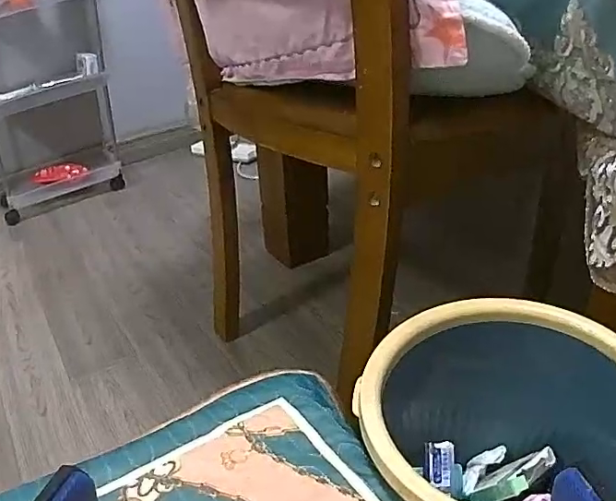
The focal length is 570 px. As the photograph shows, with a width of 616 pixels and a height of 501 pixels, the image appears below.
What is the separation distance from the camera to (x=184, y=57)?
74.6cm

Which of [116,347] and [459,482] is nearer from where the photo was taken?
[459,482]

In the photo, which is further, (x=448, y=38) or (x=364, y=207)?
(x=364, y=207)

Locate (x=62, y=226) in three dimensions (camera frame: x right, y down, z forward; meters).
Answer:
(-0.607, -0.071, 1.317)

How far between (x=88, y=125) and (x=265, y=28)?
114.4 centimetres

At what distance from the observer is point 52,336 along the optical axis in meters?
0.93

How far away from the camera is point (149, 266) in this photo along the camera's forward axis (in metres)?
1.12

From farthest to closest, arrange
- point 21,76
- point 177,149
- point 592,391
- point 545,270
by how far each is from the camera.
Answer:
point 177,149, point 21,76, point 545,270, point 592,391

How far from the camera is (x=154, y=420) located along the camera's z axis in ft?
2.46

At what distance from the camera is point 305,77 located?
556 mm

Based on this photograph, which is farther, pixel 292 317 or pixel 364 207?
pixel 292 317

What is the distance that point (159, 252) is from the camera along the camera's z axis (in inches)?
46.09

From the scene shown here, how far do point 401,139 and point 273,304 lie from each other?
54.3 centimetres

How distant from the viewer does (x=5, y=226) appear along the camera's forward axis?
1345 mm

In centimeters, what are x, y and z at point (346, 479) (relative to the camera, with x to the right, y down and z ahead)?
(2.7, 16.0, 37.6)

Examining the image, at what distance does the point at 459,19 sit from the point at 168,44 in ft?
4.55

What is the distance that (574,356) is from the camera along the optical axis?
19.02 inches

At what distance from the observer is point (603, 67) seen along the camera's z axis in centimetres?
47.1

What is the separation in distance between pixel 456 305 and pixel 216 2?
416 millimetres

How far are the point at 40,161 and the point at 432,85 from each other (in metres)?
1.31

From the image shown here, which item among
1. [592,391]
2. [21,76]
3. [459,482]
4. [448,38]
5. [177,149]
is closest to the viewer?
[448,38]

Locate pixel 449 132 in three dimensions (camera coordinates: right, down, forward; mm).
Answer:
(135, -116, 532)

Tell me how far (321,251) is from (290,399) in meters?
0.67
